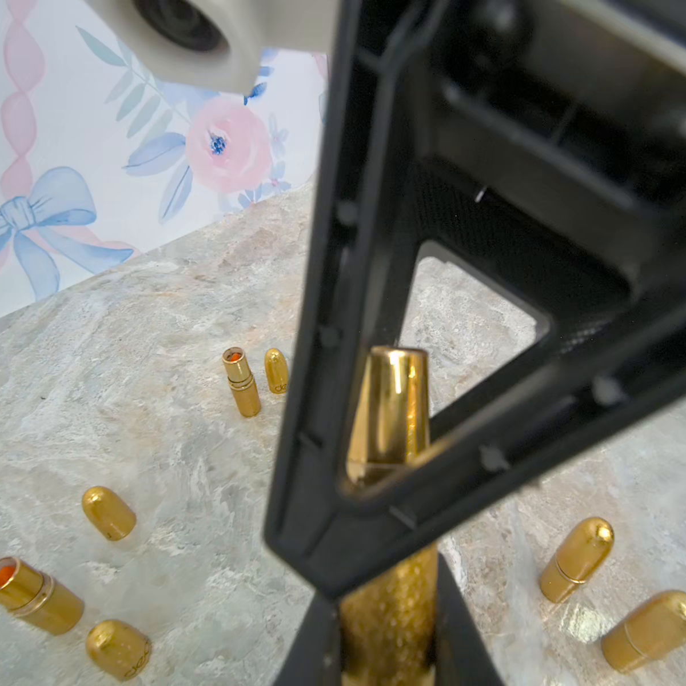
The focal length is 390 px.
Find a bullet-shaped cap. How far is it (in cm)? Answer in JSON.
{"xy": [111, 515], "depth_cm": 24.2}
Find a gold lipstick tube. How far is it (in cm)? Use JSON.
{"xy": [39, 601], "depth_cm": 19.6}
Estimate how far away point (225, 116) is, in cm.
54.9
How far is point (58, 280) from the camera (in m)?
0.457
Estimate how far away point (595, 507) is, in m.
0.275
